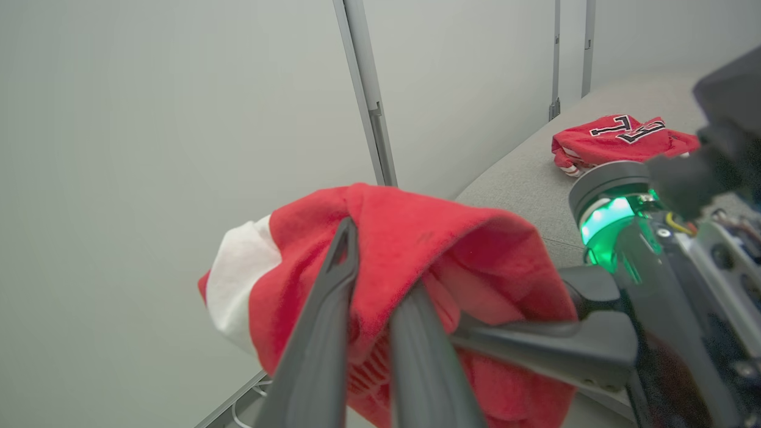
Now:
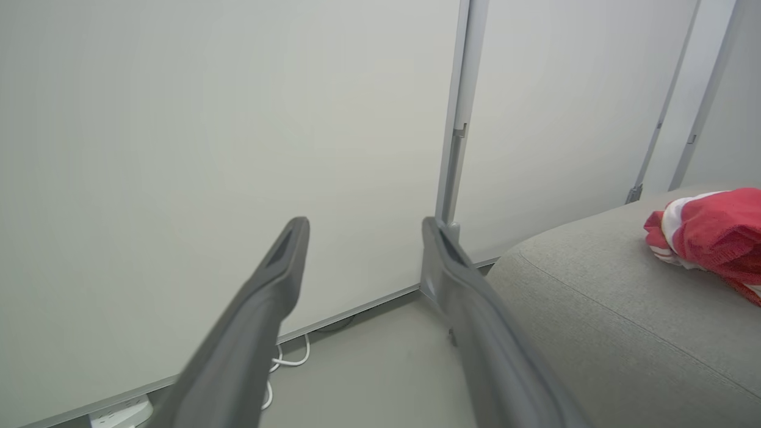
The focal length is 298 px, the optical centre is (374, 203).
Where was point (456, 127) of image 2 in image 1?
[371, 108]
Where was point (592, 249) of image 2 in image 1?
[514, 185]
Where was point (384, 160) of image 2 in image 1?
[310, 163]
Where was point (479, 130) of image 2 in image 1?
[392, 103]
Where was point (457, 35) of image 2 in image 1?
[338, 21]
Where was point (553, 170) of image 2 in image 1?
[475, 114]
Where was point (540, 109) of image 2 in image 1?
[443, 63]
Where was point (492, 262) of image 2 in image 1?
hidden
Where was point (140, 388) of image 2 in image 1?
out of view
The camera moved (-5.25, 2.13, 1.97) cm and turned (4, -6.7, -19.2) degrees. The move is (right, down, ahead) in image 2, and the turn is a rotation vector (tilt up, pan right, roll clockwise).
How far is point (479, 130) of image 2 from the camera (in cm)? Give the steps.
Match in image 1: (392, 103)
Lens distortion: small
With the camera's turn undone = (392, 103) rotated by (-4, 6.7, 19.2) degrees = (455, 141)
Disparity in x = 455 - 479 = -24 px
Pixels from centre = 455 - 374 = 81 px
Depth = (focal length × move right - pixels from centre × move ahead) / disparity = (298 × (-5.25) - 81 × 1.97) / (-24) = (-1564.5 - 159.57) / (-24) = -1724.07 / (-24) = 71.8 cm
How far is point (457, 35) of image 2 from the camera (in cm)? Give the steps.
Match in image 1: (338, 21)
Lens distortion: small
With the camera's turn undone = (338, 21) rotated by (-4, 6.7, 19.2) degrees = (429, 51)
Disparity in x = 429 - 457 = -28 px
Pixels from centre = 429 - 374 = 55 px
Depth = (focal length × move right - pixels from centre × move ahead) / disparity = (298 × (-5.25) - 55 × 1.97) / (-28) = (-1564.5 - 108.35) / (-28) = -1672.85 / (-28) = 59.7 cm
